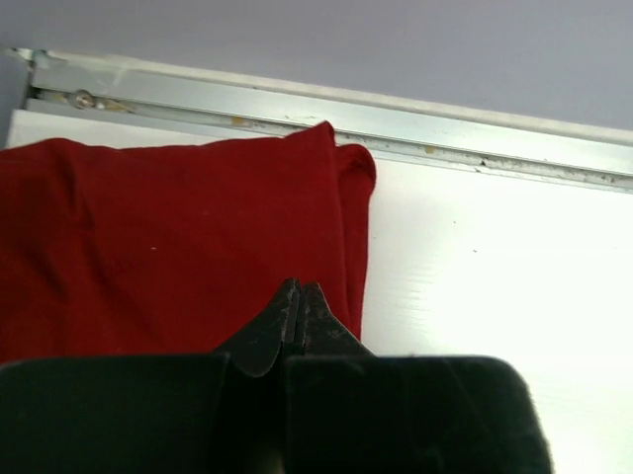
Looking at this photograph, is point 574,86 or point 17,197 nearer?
point 17,197

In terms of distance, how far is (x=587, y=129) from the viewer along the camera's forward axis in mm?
245

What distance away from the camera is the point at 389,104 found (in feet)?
0.817

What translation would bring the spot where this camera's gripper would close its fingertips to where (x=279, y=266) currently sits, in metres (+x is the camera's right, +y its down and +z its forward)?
(-0.016, -0.003, 0.063)

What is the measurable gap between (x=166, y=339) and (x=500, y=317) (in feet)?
0.644

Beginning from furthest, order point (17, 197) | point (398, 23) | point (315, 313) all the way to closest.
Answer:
1. point (398, 23)
2. point (17, 197)
3. point (315, 313)

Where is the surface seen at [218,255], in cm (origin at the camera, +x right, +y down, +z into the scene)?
(-5.6, 0.7, 21.3)

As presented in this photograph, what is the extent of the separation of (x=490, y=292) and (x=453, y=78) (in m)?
0.135

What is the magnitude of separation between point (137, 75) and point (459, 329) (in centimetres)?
26.6

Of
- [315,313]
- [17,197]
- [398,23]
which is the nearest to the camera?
[315,313]

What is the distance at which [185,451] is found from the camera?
1.21 inches

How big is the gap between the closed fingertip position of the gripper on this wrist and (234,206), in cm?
8.7

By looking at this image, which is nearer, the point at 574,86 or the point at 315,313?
the point at 315,313

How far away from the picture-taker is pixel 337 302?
20.7 cm

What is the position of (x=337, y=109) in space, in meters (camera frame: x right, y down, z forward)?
(0.012, -0.087, 0.251)

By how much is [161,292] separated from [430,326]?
15.8cm

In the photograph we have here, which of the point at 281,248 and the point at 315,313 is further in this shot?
the point at 281,248

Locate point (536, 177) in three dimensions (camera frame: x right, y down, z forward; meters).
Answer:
(0.139, -0.042, 0.246)

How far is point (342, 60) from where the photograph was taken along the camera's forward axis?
242mm

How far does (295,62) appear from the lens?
0.245 m

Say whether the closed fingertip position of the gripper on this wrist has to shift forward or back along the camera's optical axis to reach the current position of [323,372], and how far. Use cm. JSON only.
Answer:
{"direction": "back", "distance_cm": 11.6}

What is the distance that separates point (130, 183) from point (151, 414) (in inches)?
8.17

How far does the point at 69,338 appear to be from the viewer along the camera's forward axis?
0.202m

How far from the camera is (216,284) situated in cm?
21.1

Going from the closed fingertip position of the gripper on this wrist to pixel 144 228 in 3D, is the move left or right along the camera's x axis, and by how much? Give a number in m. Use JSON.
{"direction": "left", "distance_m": 0.090}

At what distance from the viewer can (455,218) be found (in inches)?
9.50

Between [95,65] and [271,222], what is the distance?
0.555ft
